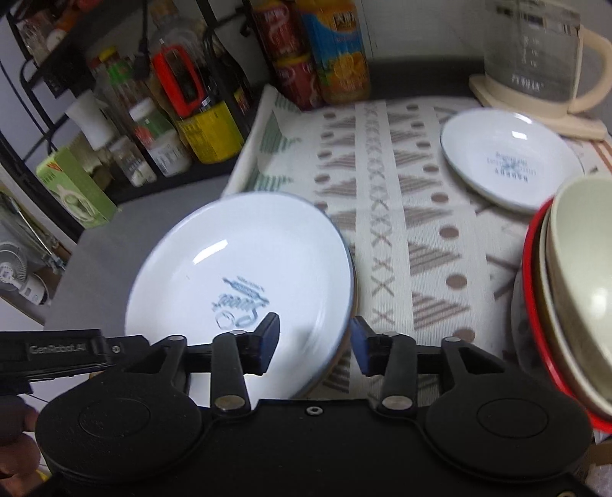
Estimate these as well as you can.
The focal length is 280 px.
**Find the distance between the smaller white plate and the camera. Roughly is fine.**
roughly 0.25m

**How far does the camera sit from pixel 204,312? Roughly is fine.**
roughly 0.20m

